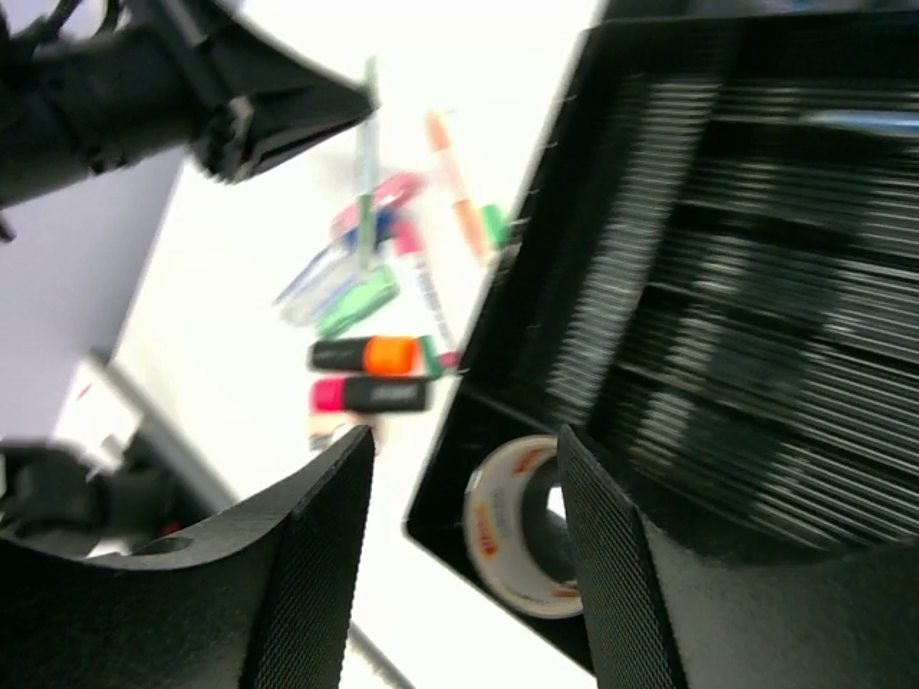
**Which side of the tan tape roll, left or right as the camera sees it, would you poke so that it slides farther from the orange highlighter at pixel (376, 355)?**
left

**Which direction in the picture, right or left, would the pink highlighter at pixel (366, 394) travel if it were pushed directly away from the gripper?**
left

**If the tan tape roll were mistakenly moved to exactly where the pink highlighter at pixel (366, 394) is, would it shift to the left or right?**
left

